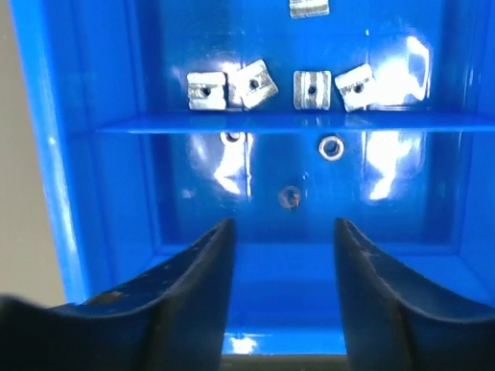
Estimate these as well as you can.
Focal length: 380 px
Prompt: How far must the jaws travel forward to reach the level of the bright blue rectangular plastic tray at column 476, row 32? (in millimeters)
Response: roughly 101 mm

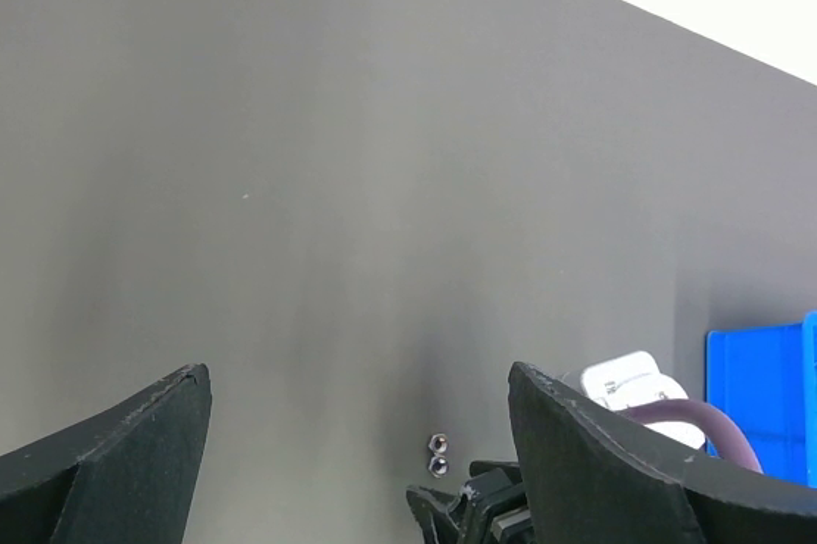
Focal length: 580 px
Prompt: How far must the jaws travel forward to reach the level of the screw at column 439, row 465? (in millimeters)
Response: roughly 86 mm

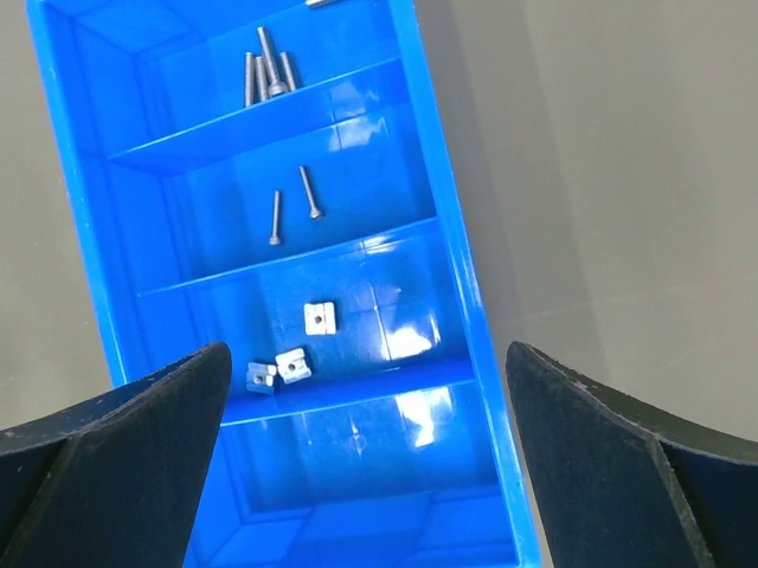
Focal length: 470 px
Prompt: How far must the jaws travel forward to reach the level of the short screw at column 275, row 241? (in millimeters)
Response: roughly 137 mm

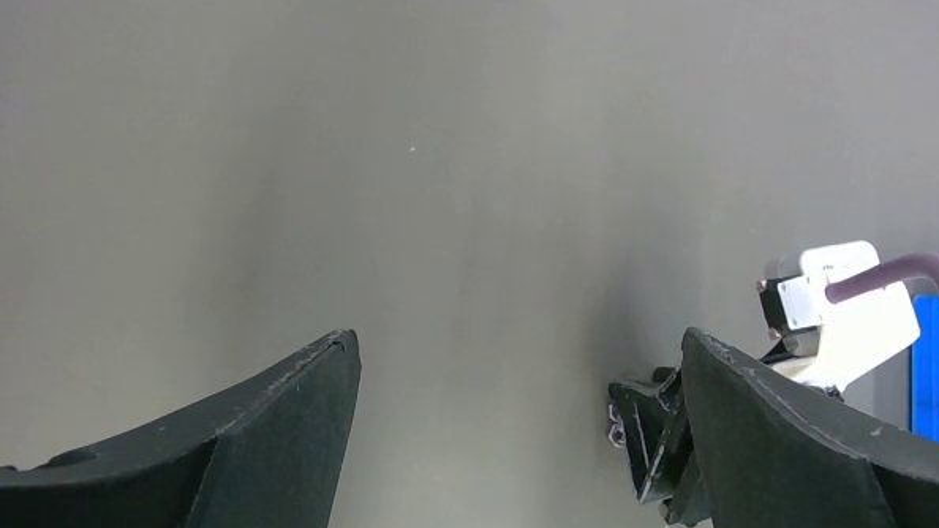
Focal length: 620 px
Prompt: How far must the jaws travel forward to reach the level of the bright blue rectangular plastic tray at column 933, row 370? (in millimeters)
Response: roughly 153 mm

